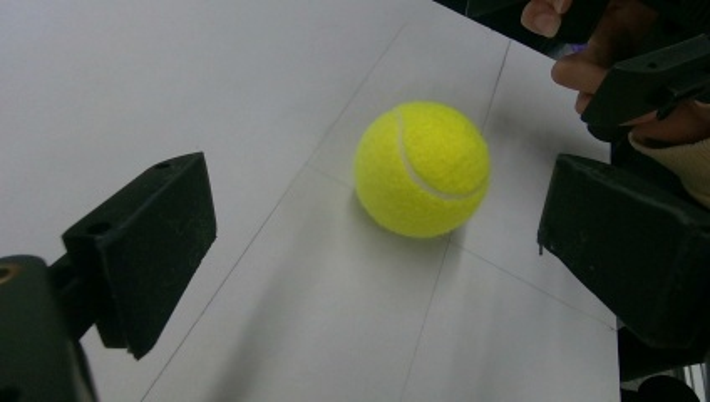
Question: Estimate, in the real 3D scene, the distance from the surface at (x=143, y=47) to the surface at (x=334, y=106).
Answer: Approx. 12.2 cm

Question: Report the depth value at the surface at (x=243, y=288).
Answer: Approx. 16.3 cm

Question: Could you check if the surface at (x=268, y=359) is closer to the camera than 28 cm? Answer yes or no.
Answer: Yes

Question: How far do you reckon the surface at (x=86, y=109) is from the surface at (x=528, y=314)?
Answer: Approx. 25.9 cm

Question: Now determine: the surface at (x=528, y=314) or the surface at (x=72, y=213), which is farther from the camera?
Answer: The surface at (x=528, y=314)

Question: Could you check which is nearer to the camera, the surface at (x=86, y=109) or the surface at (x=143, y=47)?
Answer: The surface at (x=86, y=109)

